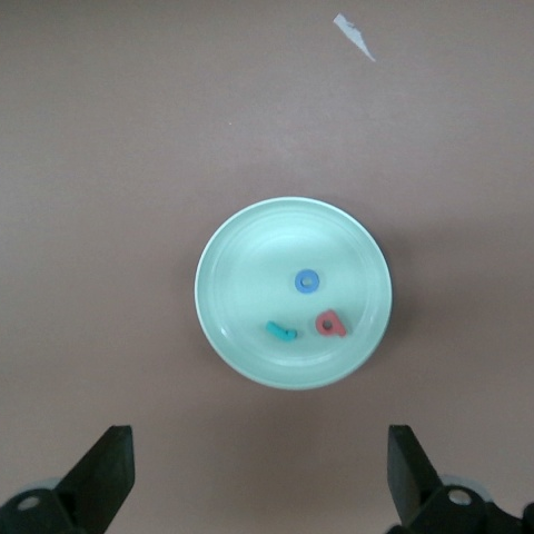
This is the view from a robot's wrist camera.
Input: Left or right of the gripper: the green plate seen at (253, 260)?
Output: left
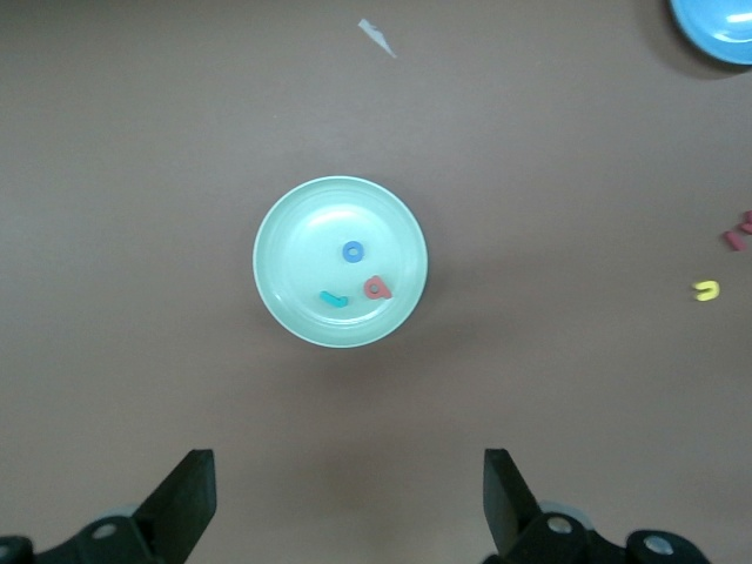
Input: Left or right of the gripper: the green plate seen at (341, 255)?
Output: left
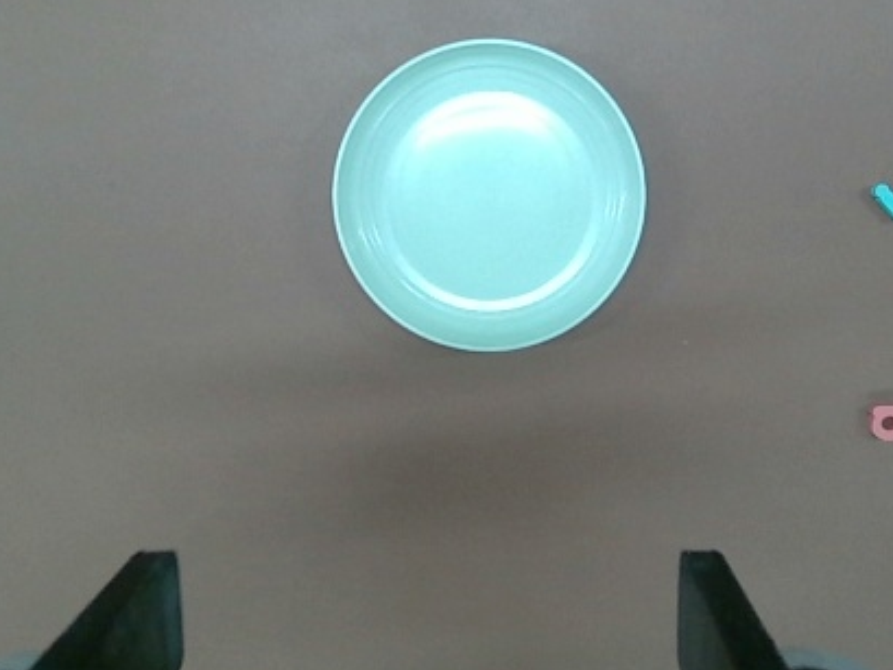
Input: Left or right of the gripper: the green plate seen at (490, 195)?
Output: right
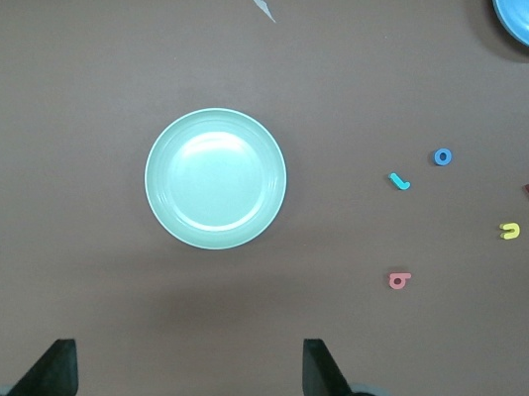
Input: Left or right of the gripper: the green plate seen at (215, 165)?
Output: right
